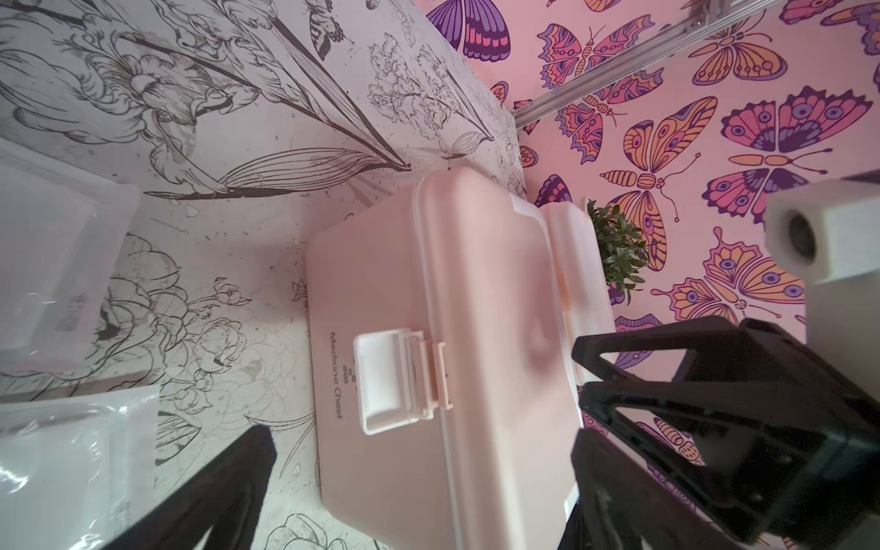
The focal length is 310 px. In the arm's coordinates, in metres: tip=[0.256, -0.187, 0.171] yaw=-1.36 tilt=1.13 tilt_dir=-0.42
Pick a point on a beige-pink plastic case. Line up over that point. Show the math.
Beige-pink plastic case: at (432, 277)
Going straight down, the gripper lands at: (220, 419)
Gap right in the picture ~ 0.040 m
Gap up in the picture ~ 0.067 m
Picture right, in the arm's axes = (cos(yaw), sin(yaw)) = (cos(-1.36), sin(-1.36)) = (0.209, -0.978)
Picture up, in the arm's axes = (-sin(yaw), cos(yaw)) = (0.978, 0.209)
Move = gap right * picture right + gap up * picture up = 0.040 * (0.209, -0.978) + 0.067 * (0.978, 0.209) = (0.074, -0.025) m
Goal = tip + move = (0.256, -0.187) + (0.074, -0.025) = (0.330, -0.212) m
Length of the move = sqrt(0.074**2 + (-0.025)**2) = 0.078 m
Lined up already (within 0.02 m)? 0.078 >= 0.02, so no
